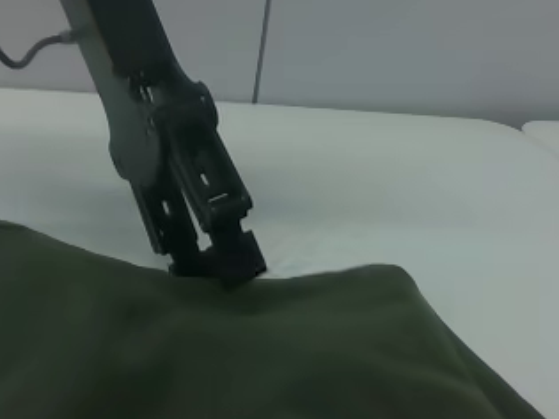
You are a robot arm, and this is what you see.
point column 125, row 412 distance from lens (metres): 0.374
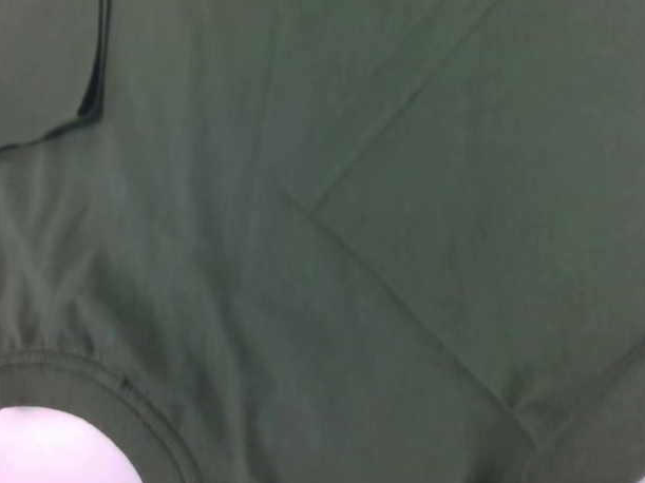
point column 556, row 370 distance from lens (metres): 0.195
